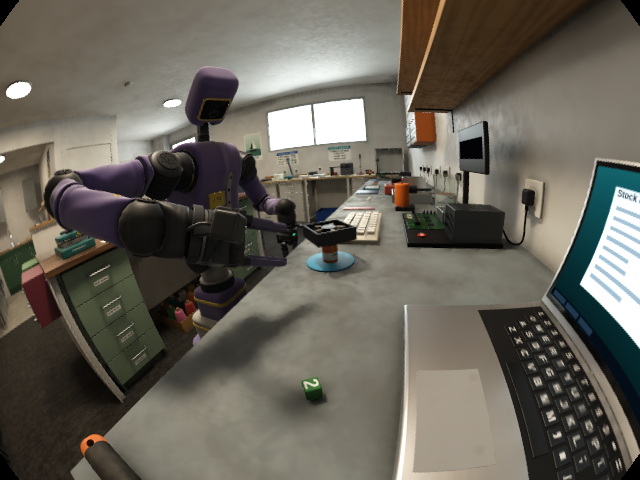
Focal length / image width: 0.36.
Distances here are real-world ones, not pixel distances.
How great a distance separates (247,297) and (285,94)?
4.569 m

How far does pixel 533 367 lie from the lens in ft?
0.433

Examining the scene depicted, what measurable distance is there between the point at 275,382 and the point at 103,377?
138.7 centimetres

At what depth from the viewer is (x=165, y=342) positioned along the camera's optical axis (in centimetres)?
132.9

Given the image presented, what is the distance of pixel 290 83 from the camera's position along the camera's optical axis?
327.2cm

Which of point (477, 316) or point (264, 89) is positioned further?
point (264, 89)

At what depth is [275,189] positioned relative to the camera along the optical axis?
404.5cm

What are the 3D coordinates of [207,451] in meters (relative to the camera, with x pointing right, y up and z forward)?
(-0.092, -0.173, 0.117)

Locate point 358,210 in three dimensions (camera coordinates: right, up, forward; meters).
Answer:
(0.159, 0.122, 0.942)

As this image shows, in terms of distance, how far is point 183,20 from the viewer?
1069 mm

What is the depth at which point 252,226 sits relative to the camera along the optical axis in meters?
0.293

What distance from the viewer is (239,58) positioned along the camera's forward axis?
2092 mm

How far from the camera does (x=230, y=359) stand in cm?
22.8

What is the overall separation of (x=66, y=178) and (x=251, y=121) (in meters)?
4.862

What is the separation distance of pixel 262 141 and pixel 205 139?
4.308m

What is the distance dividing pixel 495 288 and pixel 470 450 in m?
0.289

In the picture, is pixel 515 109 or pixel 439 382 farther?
pixel 515 109

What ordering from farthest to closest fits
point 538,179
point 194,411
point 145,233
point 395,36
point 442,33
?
point 395,36 → point 538,179 → point 442,33 → point 145,233 → point 194,411

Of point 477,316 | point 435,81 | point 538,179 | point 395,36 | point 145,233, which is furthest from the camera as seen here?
point 395,36

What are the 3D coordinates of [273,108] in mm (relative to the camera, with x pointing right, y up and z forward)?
(-932, 2637, 4073)

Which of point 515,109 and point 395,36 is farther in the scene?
point 395,36

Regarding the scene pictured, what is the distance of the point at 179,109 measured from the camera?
3358mm

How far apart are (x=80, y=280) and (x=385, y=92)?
4568 millimetres
